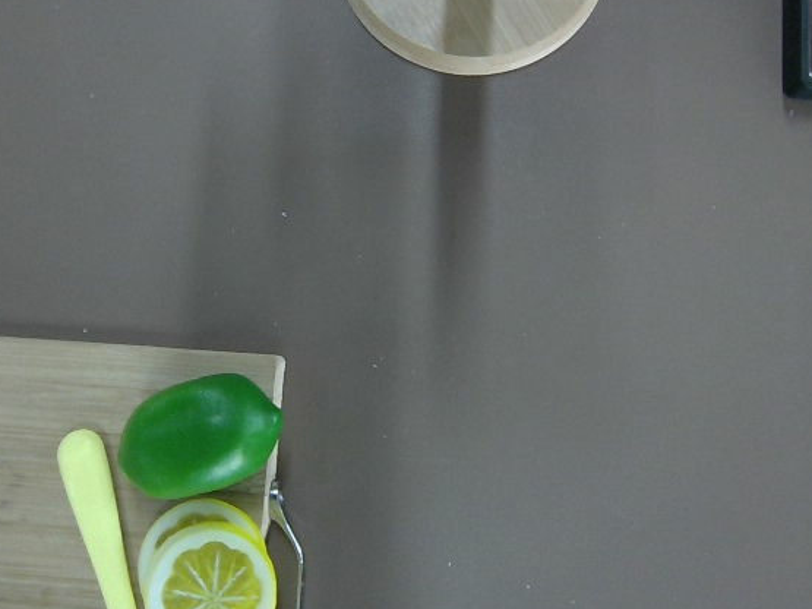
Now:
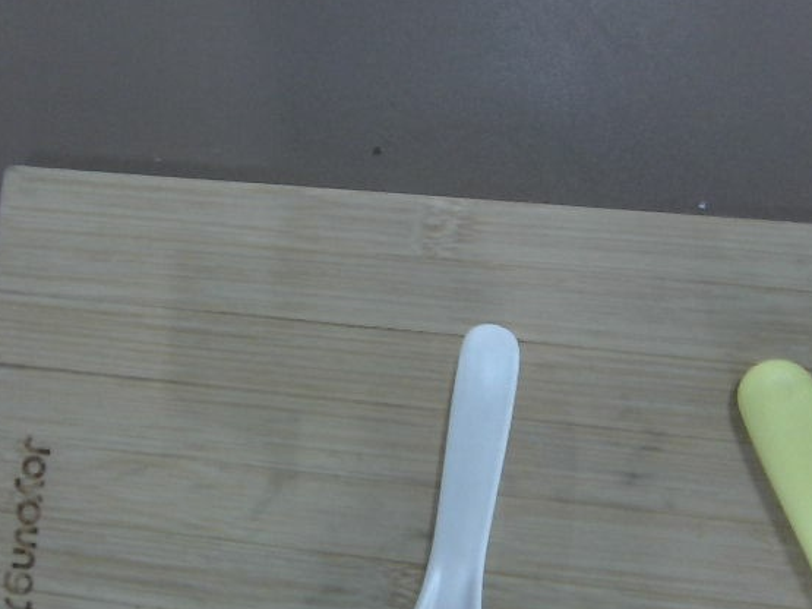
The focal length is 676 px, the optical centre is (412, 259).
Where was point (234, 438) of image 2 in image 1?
out of view
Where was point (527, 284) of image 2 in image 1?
out of view
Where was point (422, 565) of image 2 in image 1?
out of view
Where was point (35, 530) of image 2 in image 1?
out of view
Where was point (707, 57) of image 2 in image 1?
[92, 238]
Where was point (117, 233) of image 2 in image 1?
out of view
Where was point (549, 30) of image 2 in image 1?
out of view
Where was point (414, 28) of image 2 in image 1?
out of view
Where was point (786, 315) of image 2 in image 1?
[99, 401]
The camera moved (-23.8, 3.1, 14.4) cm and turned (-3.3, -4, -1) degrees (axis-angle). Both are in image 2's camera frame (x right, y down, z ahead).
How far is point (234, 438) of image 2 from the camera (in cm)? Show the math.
Same point in image 1: out of view, so can't triangulate
Depth ≈ 20.6 cm
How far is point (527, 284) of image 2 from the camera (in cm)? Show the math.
Same point in image 1: out of view, so can't triangulate
Depth ≈ 20.3 cm
